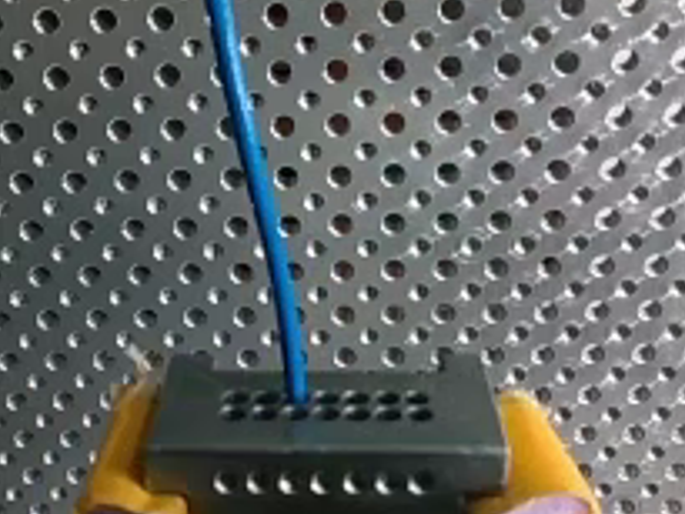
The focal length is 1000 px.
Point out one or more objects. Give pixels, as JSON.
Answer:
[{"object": "blue cable", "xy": [242, 101]}, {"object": "dark connector", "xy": [325, 428]}]

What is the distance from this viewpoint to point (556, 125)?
367mm

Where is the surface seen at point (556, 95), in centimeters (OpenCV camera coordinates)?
(7.6, -5.7, 36.0)

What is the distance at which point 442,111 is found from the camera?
364mm

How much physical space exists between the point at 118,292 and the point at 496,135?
0.529 feet

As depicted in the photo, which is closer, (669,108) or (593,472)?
(669,108)

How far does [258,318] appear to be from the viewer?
1.323ft

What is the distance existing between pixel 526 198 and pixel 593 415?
0.343 feet

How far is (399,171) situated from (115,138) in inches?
4.18

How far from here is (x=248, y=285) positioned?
39.6cm

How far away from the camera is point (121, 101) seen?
1.190ft

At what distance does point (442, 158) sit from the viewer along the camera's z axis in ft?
1.22

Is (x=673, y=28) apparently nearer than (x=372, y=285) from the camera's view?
Yes

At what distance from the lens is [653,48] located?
0.35 metres

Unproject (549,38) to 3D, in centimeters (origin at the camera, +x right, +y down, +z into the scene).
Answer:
(7.1, -7.6, 35.2)

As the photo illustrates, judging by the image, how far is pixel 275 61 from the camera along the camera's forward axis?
1.169 ft

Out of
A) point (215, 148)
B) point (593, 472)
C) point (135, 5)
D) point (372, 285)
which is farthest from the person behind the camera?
point (593, 472)

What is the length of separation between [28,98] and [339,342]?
152 mm
